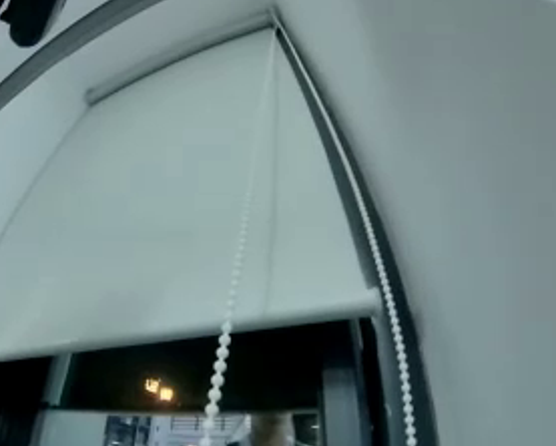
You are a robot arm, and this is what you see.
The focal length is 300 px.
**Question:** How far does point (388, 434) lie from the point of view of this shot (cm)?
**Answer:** 19.0 centimeters

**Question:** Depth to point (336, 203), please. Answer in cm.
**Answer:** 34.3 centimeters

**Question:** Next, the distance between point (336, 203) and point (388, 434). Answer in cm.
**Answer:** 23.0 centimeters

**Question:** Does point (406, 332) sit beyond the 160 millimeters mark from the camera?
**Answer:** yes

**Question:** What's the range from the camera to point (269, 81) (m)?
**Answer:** 0.650 meters

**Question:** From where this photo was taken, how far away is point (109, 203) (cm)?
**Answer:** 46.8 centimeters

